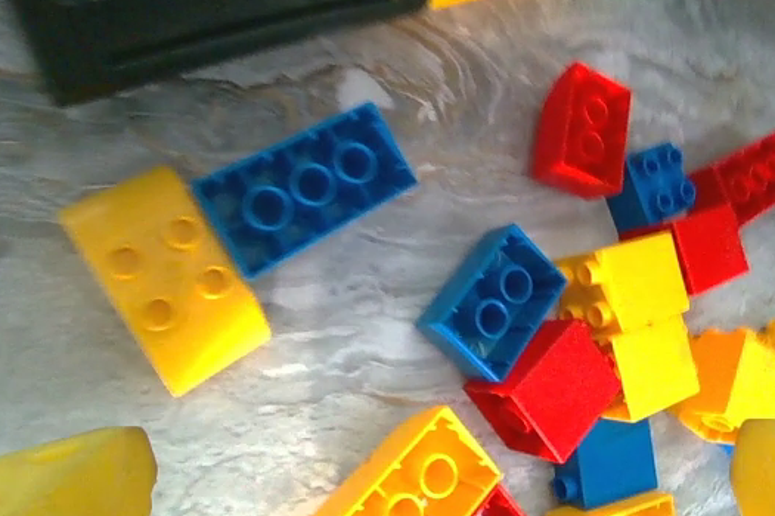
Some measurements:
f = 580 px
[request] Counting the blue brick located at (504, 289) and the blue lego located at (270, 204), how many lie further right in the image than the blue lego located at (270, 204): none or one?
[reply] one
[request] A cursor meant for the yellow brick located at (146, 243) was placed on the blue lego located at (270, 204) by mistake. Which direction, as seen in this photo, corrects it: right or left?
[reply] left
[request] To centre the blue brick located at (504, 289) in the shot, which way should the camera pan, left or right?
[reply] right
